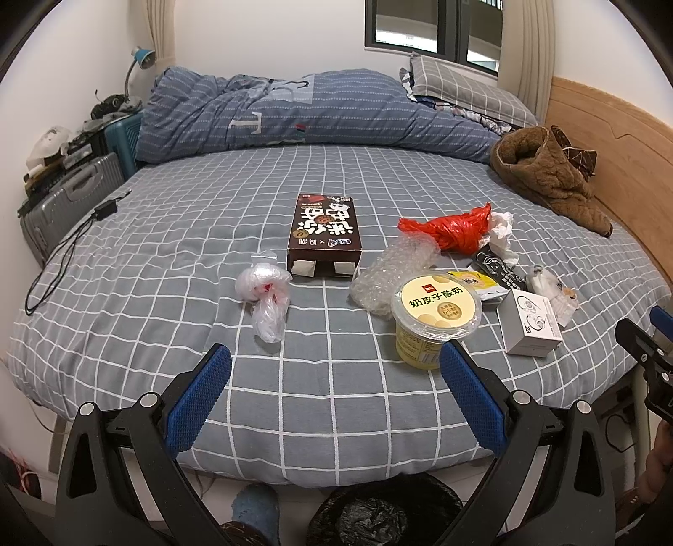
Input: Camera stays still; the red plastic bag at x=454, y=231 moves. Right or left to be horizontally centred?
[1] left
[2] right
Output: [1]
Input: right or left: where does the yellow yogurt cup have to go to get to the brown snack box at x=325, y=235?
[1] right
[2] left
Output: [2]
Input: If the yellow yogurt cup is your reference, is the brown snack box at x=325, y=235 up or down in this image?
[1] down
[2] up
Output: [2]
